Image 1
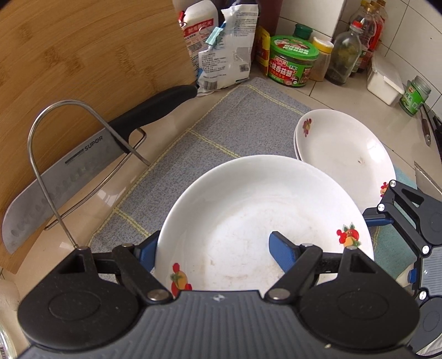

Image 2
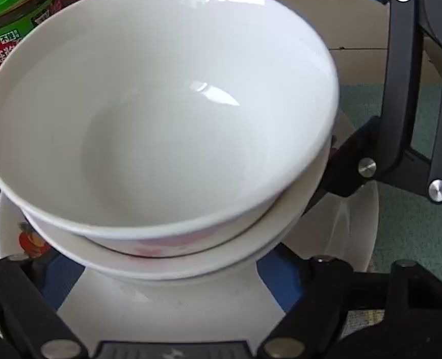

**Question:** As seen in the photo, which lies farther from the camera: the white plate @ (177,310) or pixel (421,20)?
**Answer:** That's the white plate @ (177,310).

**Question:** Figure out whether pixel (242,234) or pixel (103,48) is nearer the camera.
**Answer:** Pixel (242,234) is closest.

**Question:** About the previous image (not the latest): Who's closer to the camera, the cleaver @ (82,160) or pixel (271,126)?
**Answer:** The cleaver @ (82,160), it seems.

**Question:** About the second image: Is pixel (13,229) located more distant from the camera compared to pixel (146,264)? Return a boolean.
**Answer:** True

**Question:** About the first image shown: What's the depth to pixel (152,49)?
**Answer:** That's 0.196 metres.

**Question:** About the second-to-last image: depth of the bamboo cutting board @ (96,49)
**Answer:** It's about 0.144 metres away.

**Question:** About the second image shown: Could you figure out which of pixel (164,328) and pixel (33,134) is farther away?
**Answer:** Pixel (164,328) is the more distant one.

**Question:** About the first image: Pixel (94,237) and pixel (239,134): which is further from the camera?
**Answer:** Pixel (239,134) is the farther one.

